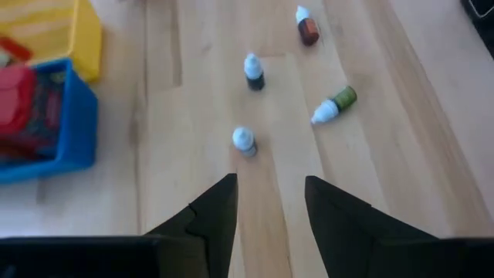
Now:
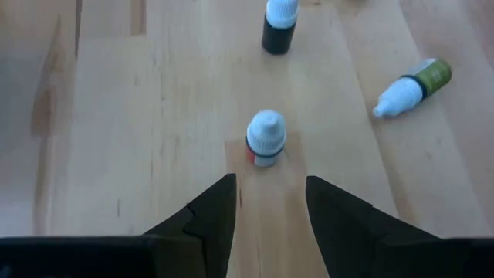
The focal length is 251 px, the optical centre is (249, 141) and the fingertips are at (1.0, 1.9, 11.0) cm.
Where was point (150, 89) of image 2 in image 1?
[187, 118]
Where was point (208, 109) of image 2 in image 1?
[218, 127]
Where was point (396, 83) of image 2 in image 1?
[322, 103]
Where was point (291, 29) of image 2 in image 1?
[260, 78]
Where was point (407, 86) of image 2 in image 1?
[328, 105]
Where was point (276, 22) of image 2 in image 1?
[251, 77]
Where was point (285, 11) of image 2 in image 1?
[254, 71]
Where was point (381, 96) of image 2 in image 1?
[314, 112]
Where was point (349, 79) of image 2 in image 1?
[300, 102]
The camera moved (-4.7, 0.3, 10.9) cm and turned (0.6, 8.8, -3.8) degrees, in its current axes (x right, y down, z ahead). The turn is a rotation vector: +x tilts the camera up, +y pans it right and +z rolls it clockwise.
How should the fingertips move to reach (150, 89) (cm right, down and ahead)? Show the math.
Match in image 1: (187, 118)
Lens distortion: small
Without the rotation = (187, 118) rotated by (-0.6, -8.8, 3.8) degrees = (146, 114)
Parallax in y = 114 - 89 = 25 px
Pixels from centre = 114 - 141 = -27 px
Depth = (focal length * move down - pixels from centre * move ahead) / parallax = (251 * 0.3 - (-27) * 10.9) / 25 = (75.3 - (-294.3)) / 25 = 369.6 / 25 = 14.8 cm
Right of the camera = (x - centre x) * depth / focal length = (150 - 249) * 14.8 / 251 = -5.8 cm
Down from the camera = (y - centre y) * depth / focal length = (89 - 141) * 14.8 / 251 = -3.1 cm
From the fingertips = (right, down, depth) - fingertips = (-5.8, -3.1, 14.8) - (1.0, 1.9, 11.0) = (-6.8, -5.0, 3.8) cm
Would the fingertips close on that exact spot? no
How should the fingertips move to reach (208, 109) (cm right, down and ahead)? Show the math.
Match in image 1: (218, 127)
Lens distortion: small
Without the rotation = (218, 127) rotated by (-0.6, -8.8, 3.8) degrees = (179, 126)
Parallax in x = 179 - 208 = -29 px
Pixels from centre = 179 - 249 = -70 px
Depth = (focal length * move right - pixels from centre * move ahead) / parallax = (251 * (-4.7) - (-70) * 10.9) / (-29) = (-1179.7 - (-763)) / (-29) = -416.7 / (-29) = 14.4 cm
Right of the camera = (x - centre x) * depth / focal length = (208 - 249) * 14.4 / 251 = -2.4 cm
Down from the camera = (y - centre y) * depth / focal length = (109 - 141) * 14.4 / 251 = -1.8 cm
From the fingertips = (right, down, depth) - fingertips = (-2.4, -1.8, 14.4) - (1.0, 1.9, 11.0) = (-3.4, -3.7, 3.4) cm
Would the fingertips close on that exact spot? no
